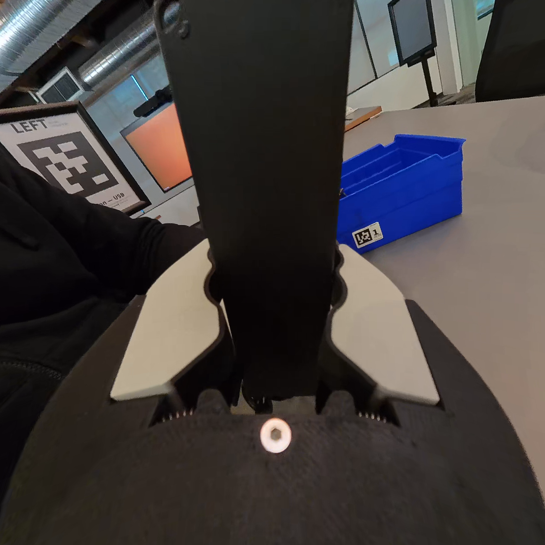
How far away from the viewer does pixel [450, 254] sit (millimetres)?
305mm

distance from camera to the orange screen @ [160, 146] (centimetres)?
352.5cm

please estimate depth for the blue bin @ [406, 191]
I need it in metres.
0.333m

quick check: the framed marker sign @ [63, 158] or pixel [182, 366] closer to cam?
pixel [182, 366]

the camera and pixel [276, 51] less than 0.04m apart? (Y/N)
N

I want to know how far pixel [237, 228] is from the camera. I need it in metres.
0.090m

